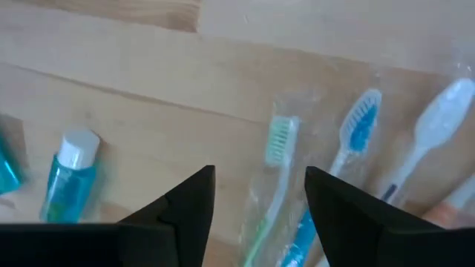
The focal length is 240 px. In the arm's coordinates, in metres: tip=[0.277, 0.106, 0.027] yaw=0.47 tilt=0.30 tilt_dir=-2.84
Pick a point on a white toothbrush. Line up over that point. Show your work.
White toothbrush: at (441, 119)
Spot straight below the gripper: (273, 147)
Error right in the image ≈ 0.078 m
Error up in the image ≈ 0.025 m
Image right, in the arm's axes = (cos(yaw), sin(yaw)) = (cos(0.47), sin(0.47)) = (0.892, 0.453)
Image up, in the arm's axes = (-sin(yaw), cos(yaw)) = (-0.453, 0.892)
Move = error right × image right + error up × image up = 0.078 × (0.892, 0.453) + 0.025 × (-0.453, 0.892) = (0.058, 0.058) m
New position = tip + move = (0.277, 0.106) + (0.058, 0.058) = (0.335, 0.164) m
Length of the move = √(0.058² + 0.058²) = 0.082 m
Lined up before moving (within 0.02 m)? 0.082 ≥ 0.02, so no
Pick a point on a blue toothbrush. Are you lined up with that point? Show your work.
Blue toothbrush: at (358, 124)
Spot straight below the gripper: (273, 147)
Error right in the image ≈ 0.044 m
Error up in the image ≈ 0.018 m
Image right, in the arm's axes = (cos(yaw), sin(yaw)) = (cos(0.47), sin(0.47)) = (0.892, 0.453)
Image up, in the arm's axes = (-sin(yaw), cos(yaw)) = (-0.453, 0.892)
Move = error right × image right + error up × image up = 0.044 × (0.892, 0.453) + 0.018 × (-0.453, 0.892) = (0.031, 0.036) m
New position = tip + move = (0.277, 0.106) + (0.031, 0.036) = (0.308, 0.142) m
Length of the move = √(0.031² + 0.036²) = 0.048 m
Lined up (within 0.02 m)? 0.048 ≥ 0.02, so no
